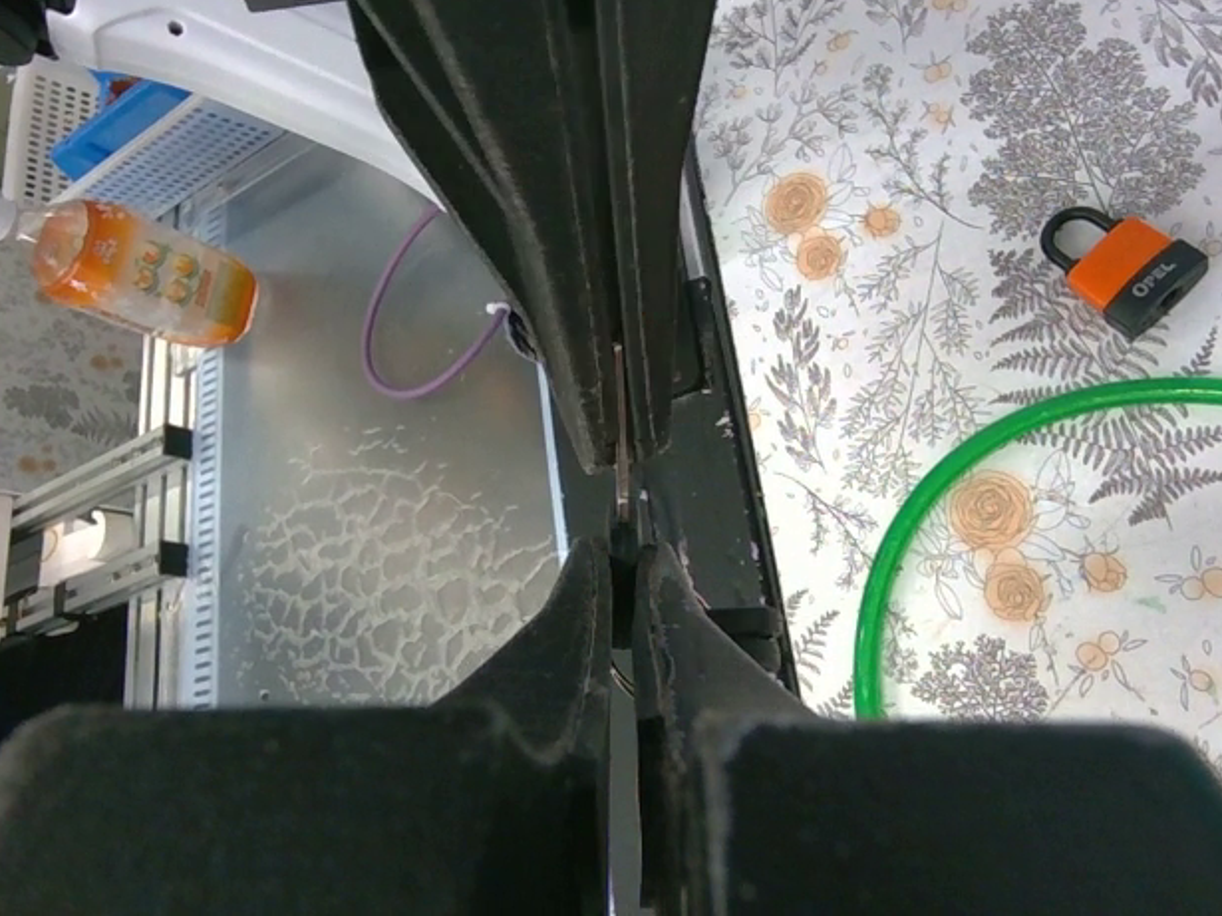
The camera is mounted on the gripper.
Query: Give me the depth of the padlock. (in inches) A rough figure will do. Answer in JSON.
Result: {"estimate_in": 15}
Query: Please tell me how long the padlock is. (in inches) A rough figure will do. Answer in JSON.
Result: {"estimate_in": 3}
